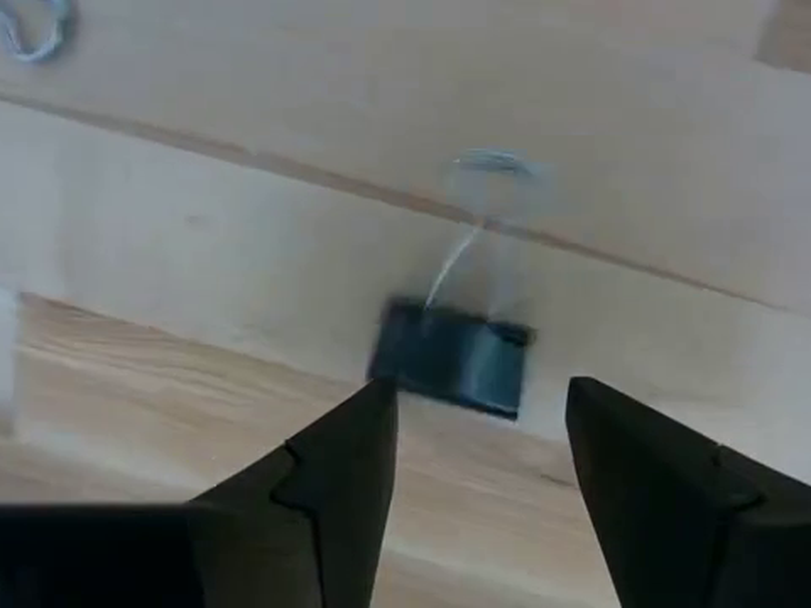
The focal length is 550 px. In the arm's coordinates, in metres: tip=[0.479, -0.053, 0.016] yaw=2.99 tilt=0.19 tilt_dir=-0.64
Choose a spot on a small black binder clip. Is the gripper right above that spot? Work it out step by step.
Small black binder clip: at (450, 358)
Where the gripper would land: (490, 387)
Error right in the image ~ -0.008 m
Error up in the image ~ 0.006 m
Image right, in the arm's axes = (cos(yaw), sin(yaw)) = (cos(2.99), sin(2.99)) = (-0.989, 0.151)
Image up, in the arm's axes = (-sin(yaw), cos(yaw)) = (-0.151, -0.989)
Move = error right * image right + error up * image up = -0.008 * (-0.989, 0.151) + 0.006 * (-0.151, -0.989) = (0.007, -0.007) m
Target = tip + move = (0.479, -0.053) + (0.007, -0.007) = (0.486, -0.060) m
Distance to move = sqrt(0.007**2 + (-0.007)**2) = 0.010 m
Lined up (within 0.02 m)? 0.010 < 0.02, so yes
